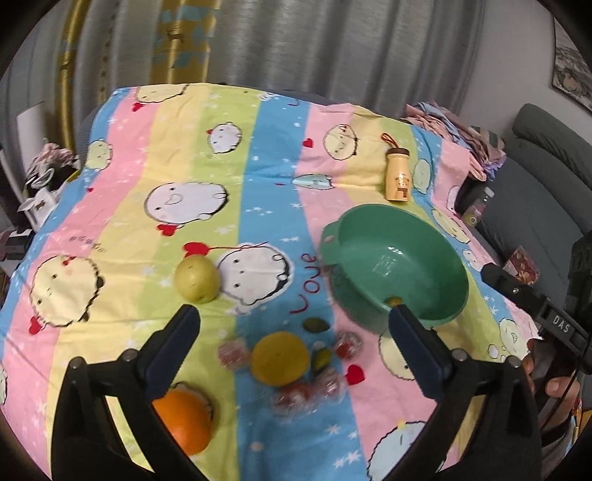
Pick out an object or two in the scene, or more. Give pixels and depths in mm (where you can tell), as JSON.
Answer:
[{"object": "yellow round fruit", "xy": [280, 358], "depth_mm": 181}, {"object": "grey sofa", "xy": [548, 167]}, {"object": "bowl", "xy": [392, 266], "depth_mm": 350}, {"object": "orange", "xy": [183, 422]}, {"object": "pale green pear", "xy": [196, 279], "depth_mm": 226}]

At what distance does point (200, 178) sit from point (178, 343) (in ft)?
1.519

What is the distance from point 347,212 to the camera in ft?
0.991

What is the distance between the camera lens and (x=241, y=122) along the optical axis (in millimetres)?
450

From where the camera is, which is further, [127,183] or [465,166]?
[465,166]

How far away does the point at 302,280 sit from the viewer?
1.014 ft

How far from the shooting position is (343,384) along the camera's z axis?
0.182m

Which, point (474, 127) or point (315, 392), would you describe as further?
point (474, 127)

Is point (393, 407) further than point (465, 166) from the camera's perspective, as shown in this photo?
No

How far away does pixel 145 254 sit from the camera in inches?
10.95

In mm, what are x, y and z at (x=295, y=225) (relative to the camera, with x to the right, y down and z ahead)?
(-3, -29, 396)

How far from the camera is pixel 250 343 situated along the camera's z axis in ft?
0.736

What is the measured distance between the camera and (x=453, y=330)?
0.273 meters

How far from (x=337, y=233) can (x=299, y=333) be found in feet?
0.410

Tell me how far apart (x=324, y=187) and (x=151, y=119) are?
460 millimetres

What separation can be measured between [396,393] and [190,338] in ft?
0.767

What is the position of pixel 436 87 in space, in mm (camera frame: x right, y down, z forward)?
(806, -896, 893)

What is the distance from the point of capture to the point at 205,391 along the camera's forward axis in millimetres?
174
